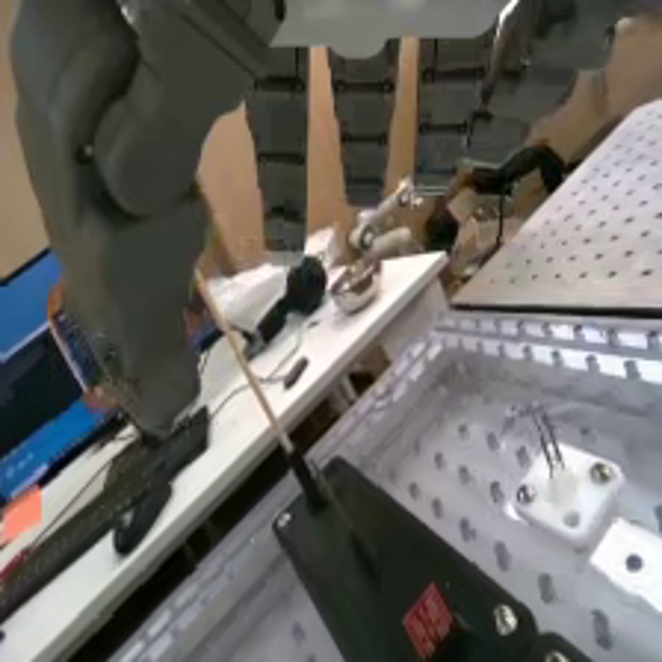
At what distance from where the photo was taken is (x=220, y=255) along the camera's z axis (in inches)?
103.73

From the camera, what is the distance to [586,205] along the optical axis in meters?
0.442

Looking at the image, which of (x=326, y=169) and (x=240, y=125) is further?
(x=326, y=169)

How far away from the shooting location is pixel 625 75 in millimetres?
2609

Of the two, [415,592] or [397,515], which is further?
[397,515]

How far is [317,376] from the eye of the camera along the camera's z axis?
70.1cm

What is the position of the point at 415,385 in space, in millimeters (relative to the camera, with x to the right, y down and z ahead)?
(73, 38, 370)

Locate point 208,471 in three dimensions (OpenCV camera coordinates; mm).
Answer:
(-209, 176, 666)

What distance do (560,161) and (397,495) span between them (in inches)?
100.96

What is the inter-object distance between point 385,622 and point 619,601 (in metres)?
0.101

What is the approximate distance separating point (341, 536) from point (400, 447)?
7.6 cm

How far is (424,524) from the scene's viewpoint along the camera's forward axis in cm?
23.3

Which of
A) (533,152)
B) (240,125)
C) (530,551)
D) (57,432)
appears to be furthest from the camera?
(240,125)

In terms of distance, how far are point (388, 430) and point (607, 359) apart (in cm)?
16.2

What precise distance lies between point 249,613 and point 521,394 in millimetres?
223

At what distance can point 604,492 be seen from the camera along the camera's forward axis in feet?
0.625

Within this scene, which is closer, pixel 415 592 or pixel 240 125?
pixel 415 592

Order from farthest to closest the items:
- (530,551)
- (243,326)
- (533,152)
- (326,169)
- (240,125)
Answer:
(326,169) → (240,125) → (533,152) → (243,326) → (530,551)

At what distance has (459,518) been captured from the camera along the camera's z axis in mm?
234

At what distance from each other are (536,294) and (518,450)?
6.37 inches

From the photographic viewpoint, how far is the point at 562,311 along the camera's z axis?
1.073 ft

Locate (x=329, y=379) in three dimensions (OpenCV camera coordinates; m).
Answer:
(-0.010, 0.065, 0.702)

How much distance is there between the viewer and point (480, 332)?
0.373 m
